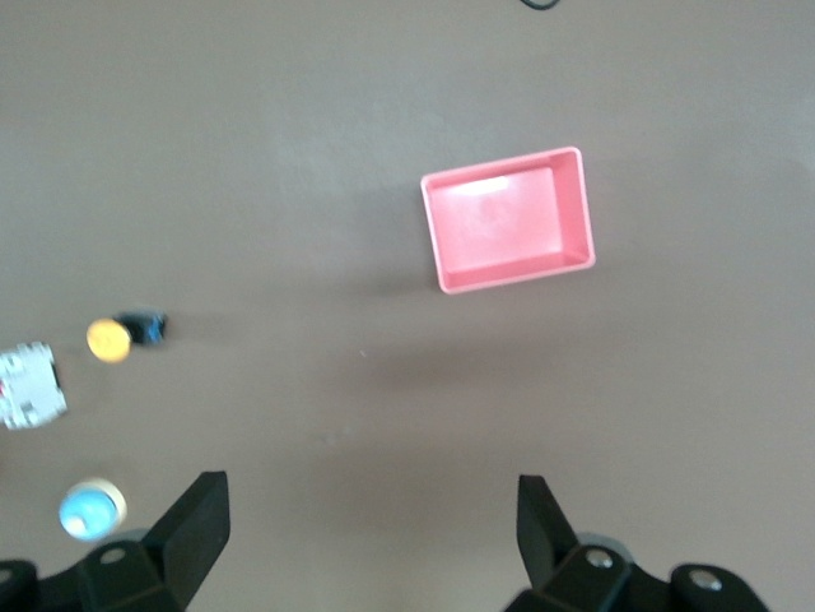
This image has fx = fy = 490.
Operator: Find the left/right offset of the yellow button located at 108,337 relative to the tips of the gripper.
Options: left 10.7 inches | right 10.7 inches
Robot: left 10.7 inches
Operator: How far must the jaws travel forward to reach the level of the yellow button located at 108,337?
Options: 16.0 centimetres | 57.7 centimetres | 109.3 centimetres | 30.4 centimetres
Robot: 30.4 centimetres
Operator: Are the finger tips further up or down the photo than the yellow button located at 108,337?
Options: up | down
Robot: down
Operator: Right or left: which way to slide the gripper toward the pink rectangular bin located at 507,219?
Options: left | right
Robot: right
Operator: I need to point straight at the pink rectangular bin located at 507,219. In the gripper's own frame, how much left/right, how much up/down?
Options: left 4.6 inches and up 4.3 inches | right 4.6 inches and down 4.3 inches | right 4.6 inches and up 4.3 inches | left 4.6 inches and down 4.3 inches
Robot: right 4.6 inches and up 4.3 inches
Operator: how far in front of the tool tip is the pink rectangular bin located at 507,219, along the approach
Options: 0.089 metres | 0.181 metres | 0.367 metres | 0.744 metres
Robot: 0.367 metres
